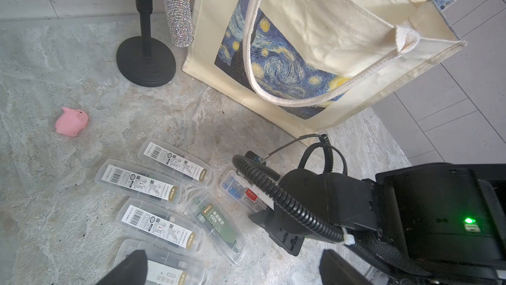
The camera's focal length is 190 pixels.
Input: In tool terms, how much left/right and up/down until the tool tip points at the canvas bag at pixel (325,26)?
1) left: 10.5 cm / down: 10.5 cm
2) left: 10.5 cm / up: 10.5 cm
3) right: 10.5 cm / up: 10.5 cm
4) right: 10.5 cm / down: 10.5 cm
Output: 3)
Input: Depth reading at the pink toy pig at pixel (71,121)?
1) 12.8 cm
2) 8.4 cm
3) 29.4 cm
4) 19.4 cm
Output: 3)
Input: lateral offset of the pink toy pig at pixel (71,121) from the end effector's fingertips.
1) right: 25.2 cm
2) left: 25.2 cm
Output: 2)
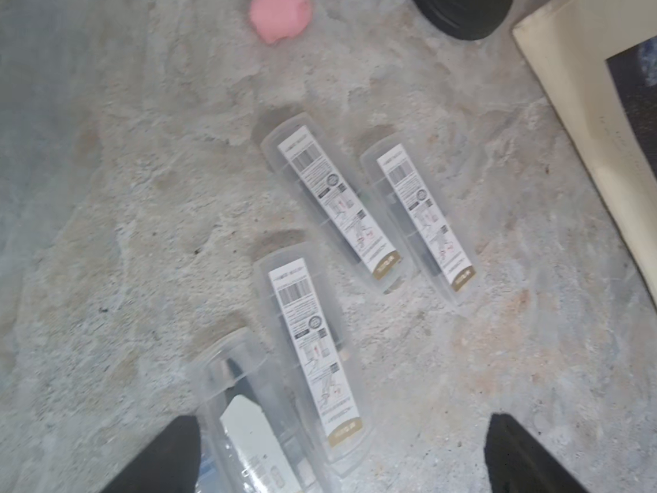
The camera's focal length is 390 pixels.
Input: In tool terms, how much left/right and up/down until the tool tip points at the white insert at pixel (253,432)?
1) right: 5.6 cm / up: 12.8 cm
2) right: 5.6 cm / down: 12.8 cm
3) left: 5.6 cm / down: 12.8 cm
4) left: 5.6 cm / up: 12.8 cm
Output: 3)
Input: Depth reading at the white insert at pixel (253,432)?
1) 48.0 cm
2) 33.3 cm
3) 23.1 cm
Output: 3)
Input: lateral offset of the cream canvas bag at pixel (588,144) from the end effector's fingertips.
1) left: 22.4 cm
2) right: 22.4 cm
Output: 2)
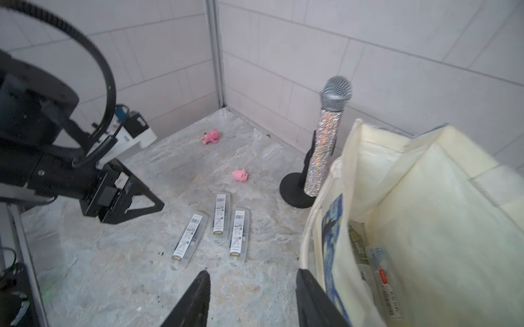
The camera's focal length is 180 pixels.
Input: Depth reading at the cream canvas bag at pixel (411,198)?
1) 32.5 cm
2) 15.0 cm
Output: 1)
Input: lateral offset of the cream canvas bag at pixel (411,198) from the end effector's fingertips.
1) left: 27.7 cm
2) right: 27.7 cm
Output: 2)
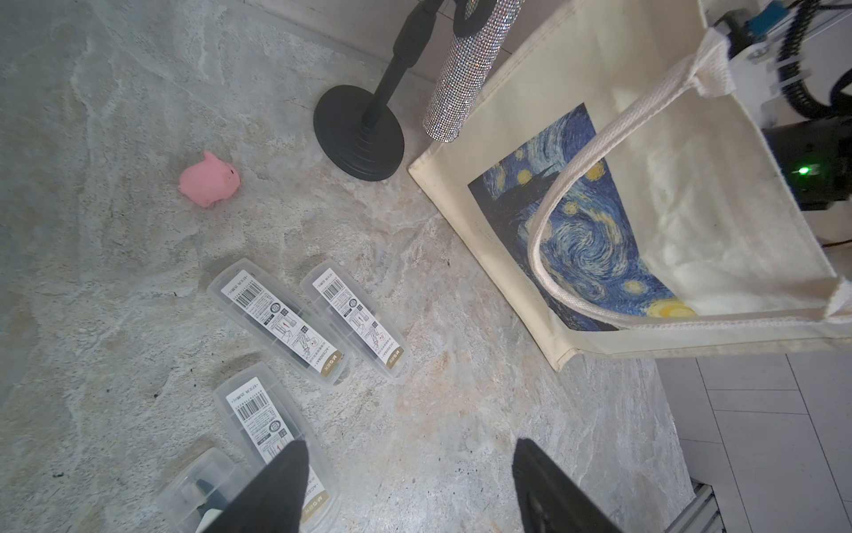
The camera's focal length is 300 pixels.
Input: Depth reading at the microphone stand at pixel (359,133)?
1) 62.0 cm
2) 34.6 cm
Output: 2)
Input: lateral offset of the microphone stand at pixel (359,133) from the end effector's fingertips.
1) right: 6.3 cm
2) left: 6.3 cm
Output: 2)
